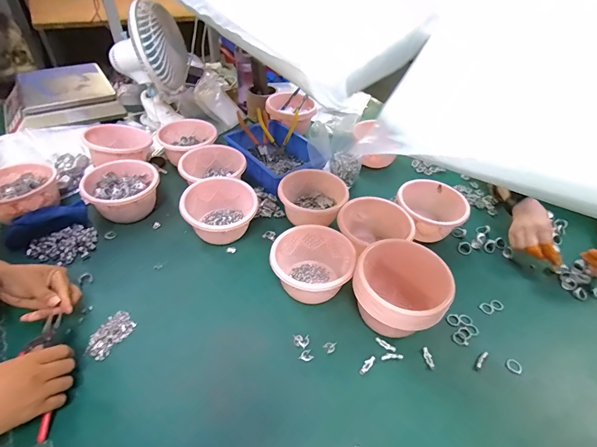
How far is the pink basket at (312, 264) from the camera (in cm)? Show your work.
Endpoints: (269, 263), (356, 263)
Real size ≈ 16.3 cm
Apparent size = 356 - 269 = 87 px
Focal length ≈ 330 px
Depth = focal length × real size / apparent size = 330 × 16.3 / 87 = 61.8 cm
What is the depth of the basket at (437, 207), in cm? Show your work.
Endpoints: (396, 201), (468, 202)
Real size ≈ 16.1 cm
Apparent size = √((468 - 396)² + (202 - 201)²) = 72 px
Depth = focal length × real size / apparent size = 330 × 16.1 / 72 = 73.8 cm
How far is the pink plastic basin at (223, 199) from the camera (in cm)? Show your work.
Endpoints: (178, 209), (257, 209)
Real size ≈ 16.5 cm
Apparent size = 257 - 178 = 79 px
Depth = focal length × real size / apparent size = 330 × 16.5 / 79 = 68.9 cm
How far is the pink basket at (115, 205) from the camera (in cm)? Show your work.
Endpoints: (79, 190), (157, 190)
Real size ≈ 17.1 cm
Apparent size = 157 - 79 = 78 px
Depth = focal length × real size / apparent size = 330 × 17.1 / 78 = 72.3 cm
